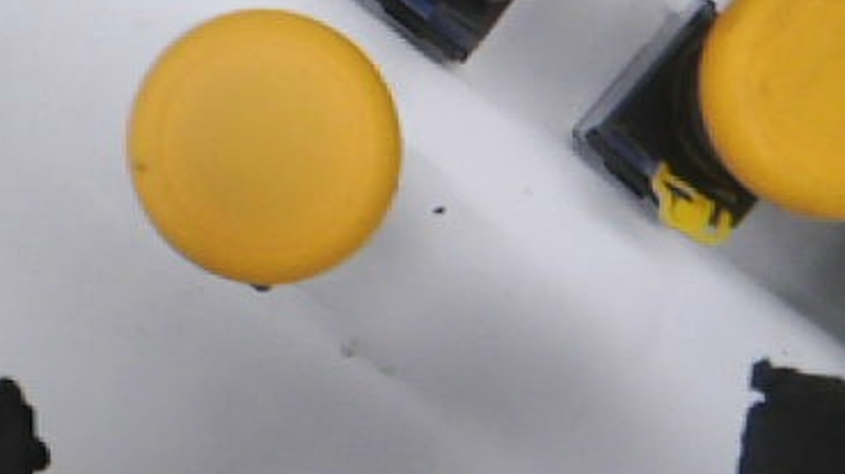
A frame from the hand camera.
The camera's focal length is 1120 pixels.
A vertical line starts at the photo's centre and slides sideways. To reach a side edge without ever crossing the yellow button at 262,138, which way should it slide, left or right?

Right

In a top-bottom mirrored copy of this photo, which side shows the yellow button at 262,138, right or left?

Left

